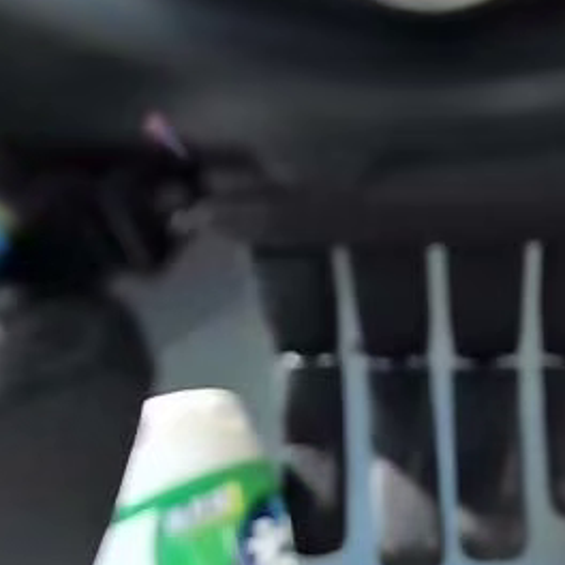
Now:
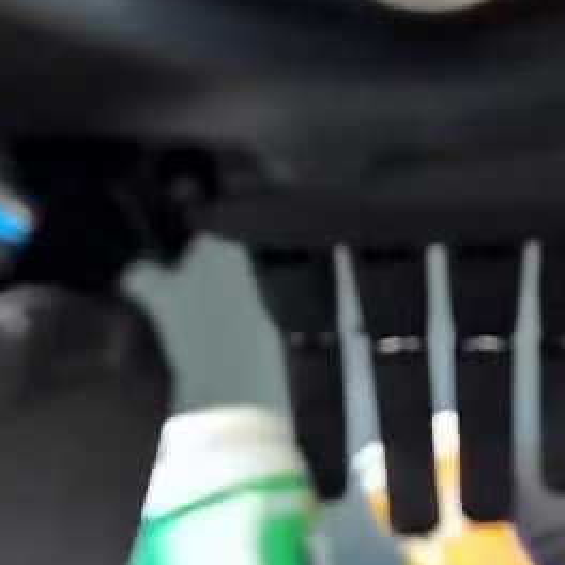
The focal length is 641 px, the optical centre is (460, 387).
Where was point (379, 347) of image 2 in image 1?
on the gripper
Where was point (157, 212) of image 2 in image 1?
on the gripper
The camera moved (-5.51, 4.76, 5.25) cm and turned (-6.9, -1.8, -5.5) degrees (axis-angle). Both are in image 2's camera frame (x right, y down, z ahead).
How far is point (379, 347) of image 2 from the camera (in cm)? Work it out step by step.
Same point in image 1: it moves with the camera, so can't triangulate
Estimated depth ≈ 12.9 cm
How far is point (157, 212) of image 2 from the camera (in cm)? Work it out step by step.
Same point in image 1: it moves with the camera, so can't triangulate
Estimated depth ≈ 6.5 cm
